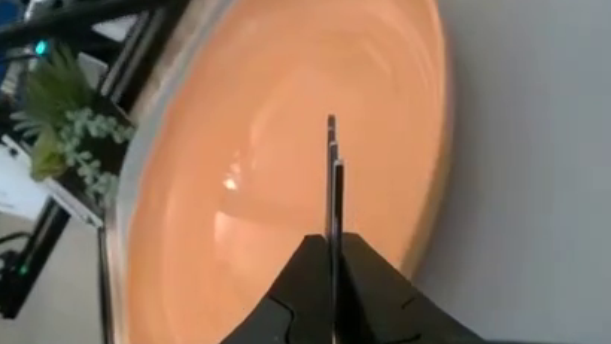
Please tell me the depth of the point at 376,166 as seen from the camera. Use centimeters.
20.8 cm
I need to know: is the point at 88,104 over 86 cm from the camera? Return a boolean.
false
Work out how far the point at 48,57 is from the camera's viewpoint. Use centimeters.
45.5 cm
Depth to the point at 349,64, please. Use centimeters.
24.5 cm
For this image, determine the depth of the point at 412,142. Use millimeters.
195 mm
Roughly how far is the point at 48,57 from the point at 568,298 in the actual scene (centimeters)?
47.6 cm
